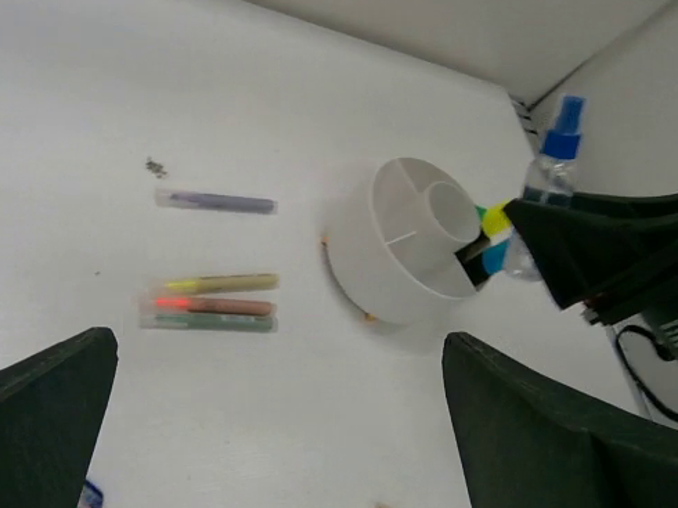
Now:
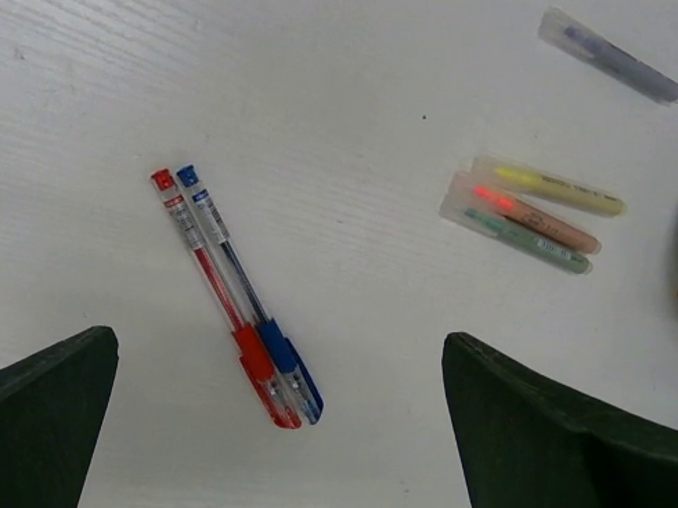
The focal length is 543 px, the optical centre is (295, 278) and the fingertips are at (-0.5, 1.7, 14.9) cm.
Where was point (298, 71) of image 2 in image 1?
out of view
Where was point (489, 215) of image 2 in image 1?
[173, 313]
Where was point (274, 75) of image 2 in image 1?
out of view
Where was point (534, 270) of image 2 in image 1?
[233, 339]
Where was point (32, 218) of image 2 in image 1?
out of view
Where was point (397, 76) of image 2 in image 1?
[66, 256]
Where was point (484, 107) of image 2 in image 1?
[139, 253]
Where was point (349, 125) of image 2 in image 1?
[42, 294]
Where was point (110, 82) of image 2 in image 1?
out of view
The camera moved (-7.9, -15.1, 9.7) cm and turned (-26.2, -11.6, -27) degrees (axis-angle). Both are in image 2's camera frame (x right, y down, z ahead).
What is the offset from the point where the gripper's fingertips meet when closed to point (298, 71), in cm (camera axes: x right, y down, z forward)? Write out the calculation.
Match in image 1: out of view, so can't triangulate
Depth by eye ≈ 25.1 cm
Right of the camera = (x − centre x) × depth ÷ focal length = (298 − 295) × 25.1 ÷ 543 = 0.1 cm
Down from the camera = (y − centre y) × depth ÷ focal length = (71 − 278) × 25.1 ÷ 543 = -9.6 cm
From the fingertips = (right, down, depth) − fingertips = (0.1, -9.6, 25.1) − (-0.5, 1.7, 14.9) = (0.6, -11.3, 10.2) cm
Would closing now pinch that exact spot? no
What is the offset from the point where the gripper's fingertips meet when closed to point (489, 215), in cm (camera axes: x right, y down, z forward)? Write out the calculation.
Match in image 1: (173, 313)
Lens distortion: small
Corrected for the turn = (173, 313) rotated by (26.2, 11.6, 27) degrees = (335, 25)
Parallax in y = 25 − 215 = -190 px
Pixels from centre = 25 − 278 = -253 px
Depth = (focal length × move down − pixels from centre × move ahead) ÷ parallax = (543 × (-15.1) − (-253) × 9.7) ÷ (-190) = (-8199.3 − (-2454.1)) ÷ (-190) = -5745.2 ÷ (-190) = 30.2 cm
Right of the camera = (x − centre x) × depth ÷ focal length = (489 − 295) × 30.2 ÷ 543 = 10.8 cm
Down from the camera = (y − centre y) × depth ÷ focal length = (215 − 278) × 30.2 ÷ 543 = -3.5 cm
From the fingertips = (right, down, depth) − fingertips = (10.8, -3.5, 30.2) − (-0.5, 1.7, 14.9) = (11.3, -5.2, 15.3) cm
Would closing now pinch that exact spot? no
